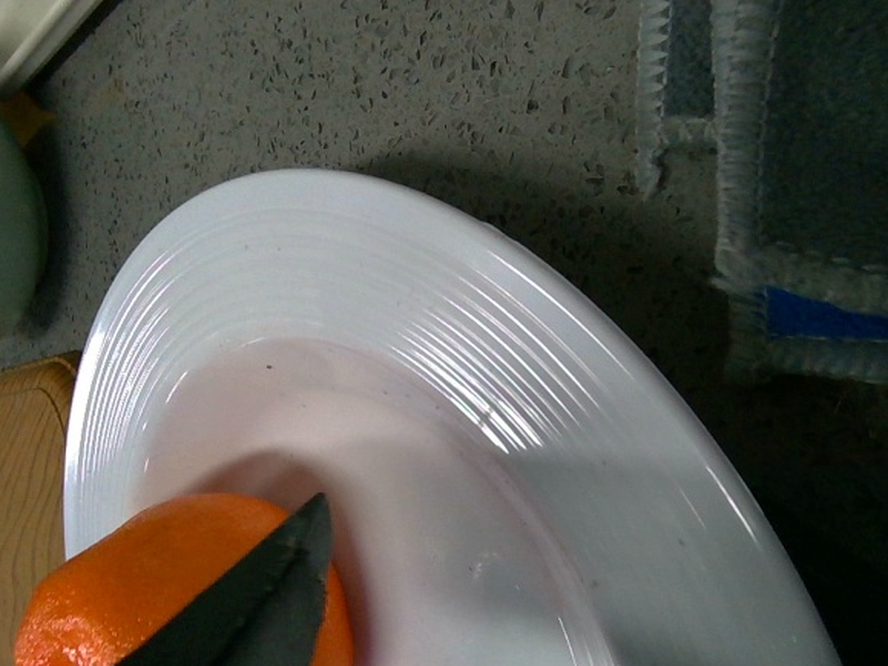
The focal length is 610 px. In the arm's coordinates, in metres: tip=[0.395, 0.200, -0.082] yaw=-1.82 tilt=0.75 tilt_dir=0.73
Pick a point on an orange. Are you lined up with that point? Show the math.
Orange: at (111, 622)
Spot straight below the gripper: (525, 512)
Offset right in the picture ≈ -0.074 m
Offset up in the picture ≈ -0.030 m
Picture right, in the arm's axes = (cos(yaw), sin(yaw)) = (cos(-1.82), sin(-1.82)) = (-0.247, -0.969)
Picture up, in the arm's axes = (-sin(yaw), cos(yaw)) = (0.969, -0.247)
Move = offset right * picture right + offset up * picture up = -0.074 * (-0.247, -0.969) + (-0.030) * (0.969, -0.247) = (-0.011, 0.079) m
Goal = tip + move = (0.395, 0.200) + (-0.011, 0.079) = (0.384, 0.279) m
Distance to move = sqrt((-0.011)^2 + 0.079^2) = 0.080 m
Lined up (within 0.02 m)? 0.080 >= 0.02, so no
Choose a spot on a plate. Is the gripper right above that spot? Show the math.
Plate: at (448, 353)
Spot straight below the gripper: (525, 512)
Offset right in the picture ≈ -0.010 m
Offset up in the picture ≈ 0.026 m
Picture right, in the arm's axes = (cos(yaw), sin(yaw)) = (cos(-1.82), sin(-1.82)) = (-0.247, -0.969)
Picture up, in the arm's axes = (-sin(yaw), cos(yaw)) = (0.969, -0.247)
Move = offset right * picture right + offset up * picture up = -0.010 * (-0.247, -0.969) + 0.026 * (0.969, -0.247) = (0.028, 0.003) m
Goal = tip + move = (0.395, 0.200) + (0.028, 0.003) = (0.423, 0.203) m
Distance to move = sqrt(0.028^2 + 0.003^2) = 0.028 m
Lined up (within 0.02 m)? 0.028 >= 0.02, so no
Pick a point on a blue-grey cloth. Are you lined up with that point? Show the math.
Blue-grey cloth: at (830, 184)
Spot straight below the gripper: (525, 512)
Offset right in the picture ≈ 0.039 m
Offset up in the picture ≈ 0.051 m
Picture right, in the arm's axes = (cos(yaw), sin(yaw)) = (cos(-1.82), sin(-1.82)) = (-0.247, -0.969)
Picture up, in the arm's axes = (-sin(yaw), cos(yaw)) = (0.969, -0.247)
Move = offset right * picture right + offset up * picture up = 0.039 * (-0.247, -0.969) + 0.051 * (0.969, -0.247) = (0.040, -0.050) m
Goal = tip + move = (0.395, 0.200) + (0.040, -0.050) = (0.435, 0.150) m
Distance to move = sqrt(0.040^2 + (-0.050)^2) = 0.064 m
Lined up (within 0.02 m)? 0.064 >= 0.02, so no
